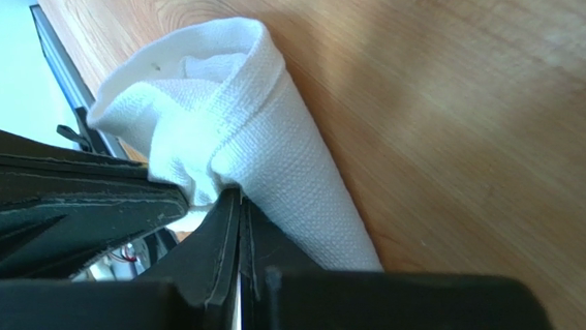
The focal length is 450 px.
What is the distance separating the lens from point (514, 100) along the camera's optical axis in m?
0.073

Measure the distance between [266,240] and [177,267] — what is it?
0.074ft

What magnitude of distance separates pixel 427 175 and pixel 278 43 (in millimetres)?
53

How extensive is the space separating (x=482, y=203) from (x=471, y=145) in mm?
11

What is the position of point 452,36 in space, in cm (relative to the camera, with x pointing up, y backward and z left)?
(2.2, -7.7, -2.6)

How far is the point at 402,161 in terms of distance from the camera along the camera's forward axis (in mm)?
97

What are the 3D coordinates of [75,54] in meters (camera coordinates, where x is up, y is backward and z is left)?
(0.104, -0.393, 0.204)

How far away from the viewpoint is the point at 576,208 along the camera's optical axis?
0.235 ft

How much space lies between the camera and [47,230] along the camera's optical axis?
4.45 inches

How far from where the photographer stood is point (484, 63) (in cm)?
7.4

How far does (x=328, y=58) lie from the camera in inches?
4.11

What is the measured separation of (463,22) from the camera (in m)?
0.074

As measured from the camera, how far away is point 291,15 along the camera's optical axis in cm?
10.9

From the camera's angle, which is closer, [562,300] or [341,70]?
[562,300]

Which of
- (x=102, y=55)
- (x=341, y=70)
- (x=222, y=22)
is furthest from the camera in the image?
(x=102, y=55)

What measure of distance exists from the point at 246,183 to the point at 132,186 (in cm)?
3.6

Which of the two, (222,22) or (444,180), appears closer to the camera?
(444,180)

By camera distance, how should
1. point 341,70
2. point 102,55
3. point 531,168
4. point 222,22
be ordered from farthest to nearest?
point 102,55 > point 222,22 > point 341,70 > point 531,168

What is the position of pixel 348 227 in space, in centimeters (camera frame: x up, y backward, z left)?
(-1.5, -11.2, -1.3)

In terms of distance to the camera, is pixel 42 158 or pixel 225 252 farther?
pixel 42 158

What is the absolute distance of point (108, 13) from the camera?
0.251 meters
